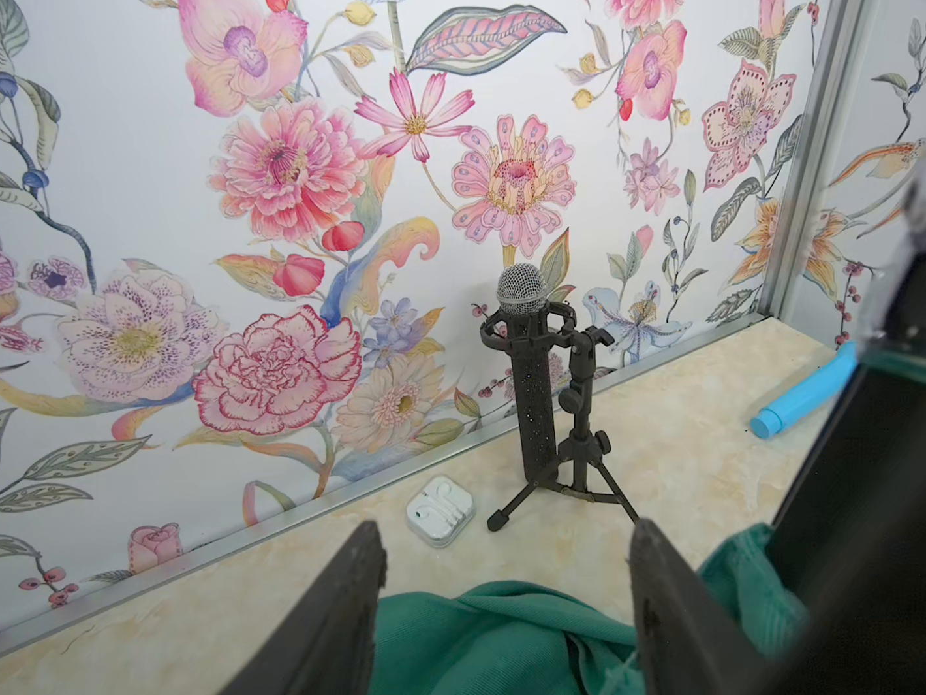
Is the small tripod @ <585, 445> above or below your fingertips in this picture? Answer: Above.
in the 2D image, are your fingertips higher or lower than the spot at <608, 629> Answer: Higher.
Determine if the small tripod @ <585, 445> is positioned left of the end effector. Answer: No.
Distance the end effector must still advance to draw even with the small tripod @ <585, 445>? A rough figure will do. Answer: Around 25 cm.
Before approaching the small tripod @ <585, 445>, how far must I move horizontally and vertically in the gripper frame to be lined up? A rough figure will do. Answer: 8 cm to the right and 22 cm down.
